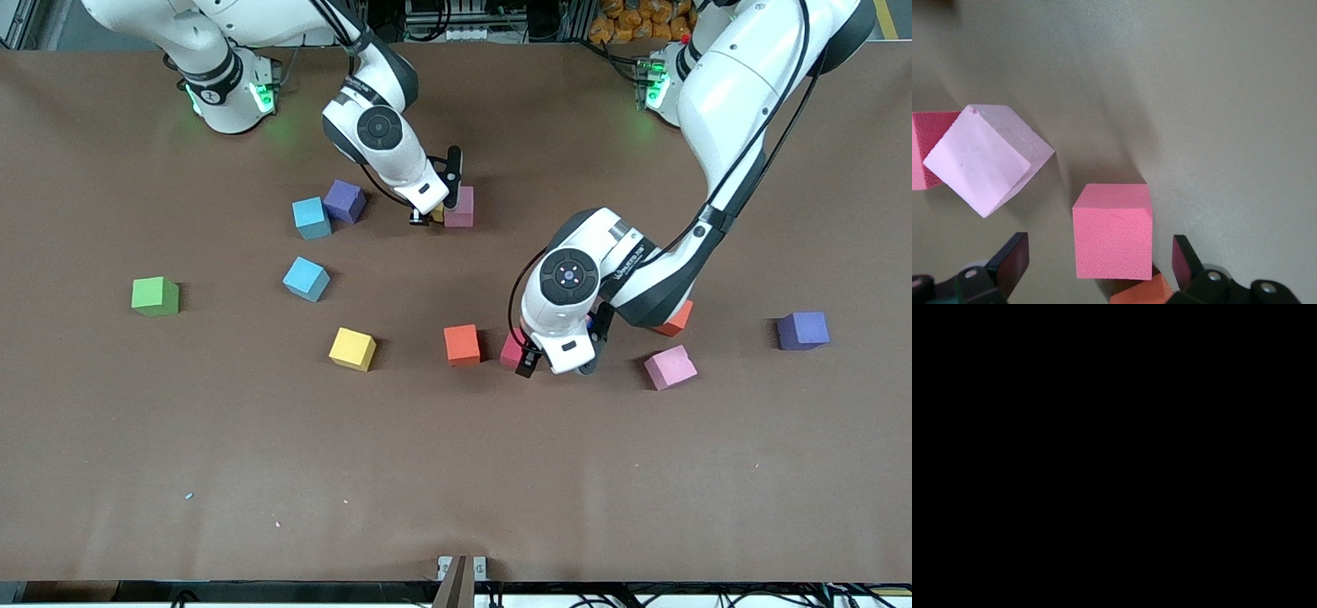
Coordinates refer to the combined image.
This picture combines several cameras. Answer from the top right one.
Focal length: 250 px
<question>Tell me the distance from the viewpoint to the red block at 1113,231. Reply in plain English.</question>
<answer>The estimated depth of the red block at 1113,231 from the camera is 18.1 cm.</answer>
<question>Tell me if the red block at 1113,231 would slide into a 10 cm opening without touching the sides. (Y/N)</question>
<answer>Y</answer>
